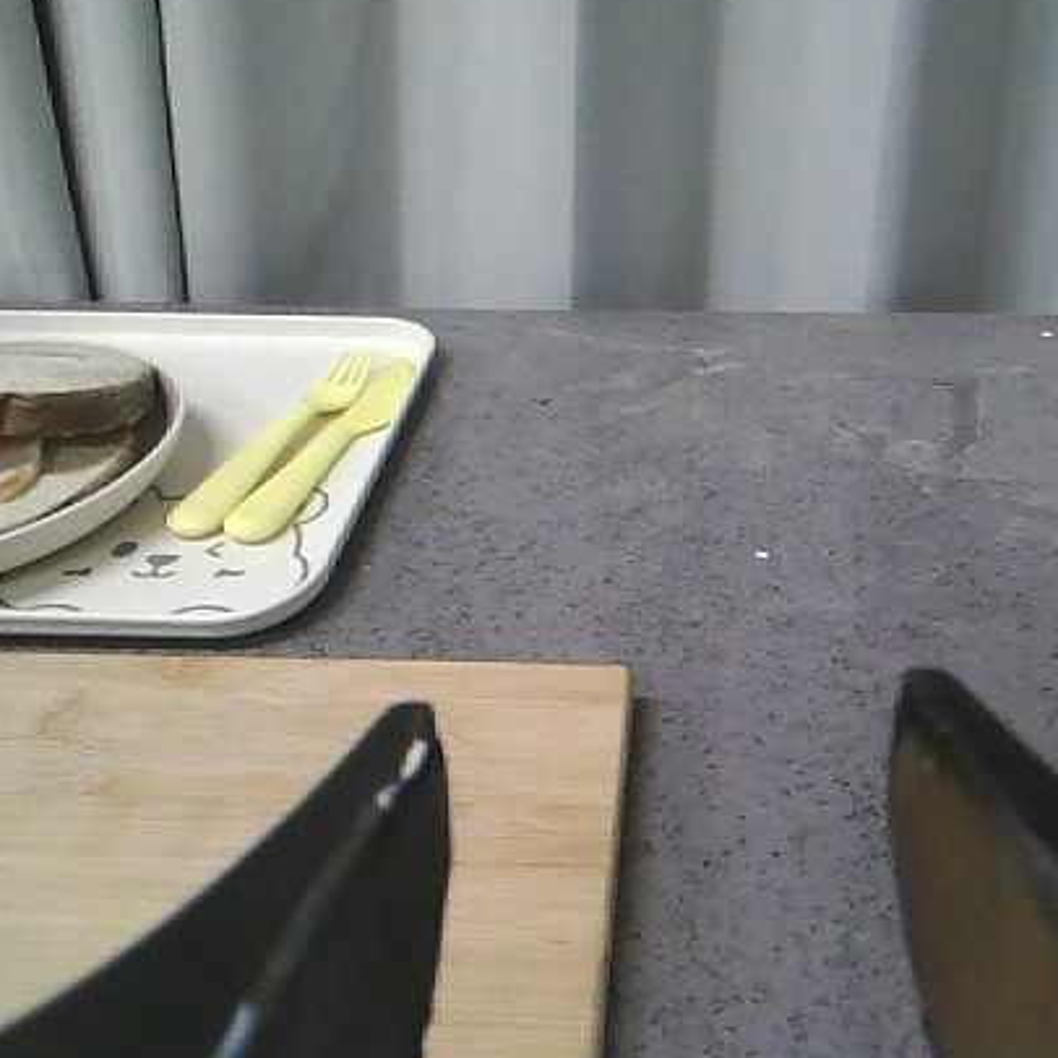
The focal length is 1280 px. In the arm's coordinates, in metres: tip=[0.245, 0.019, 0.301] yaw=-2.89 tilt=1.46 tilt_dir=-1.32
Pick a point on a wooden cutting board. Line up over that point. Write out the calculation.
Wooden cutting board: at (168, 840)
Where the gripper would land: below the image
Offset right in the image ~ -0.141 m
Offset up in the image ~ 0.170 m
Image right, in the arm's axes = (cos(yaw), sin(yaw)) = (cos(-2.89), sin(-2.89)) = (-0.969, -0.249)
Image up, in the arm's axes = (-sin(yaw), cos(yaw)) = (0.249, -0.969)
Move = offset right * image right + offset up * image up = -0.141 * (-0.969, -0.249) + 0.170 * (0.249, -0.969) = (0.179, -0.130) m
New position = tip + move = (0.245, 0.019) + (0.179, -0.130) = (0.424, -0.111) m
Length of the move = sqrt(0.179**2 + (-0.130)**2) = 0.221 m
Lined up before moving (within 0.02 m)? 0.221 >= 0.02, so no
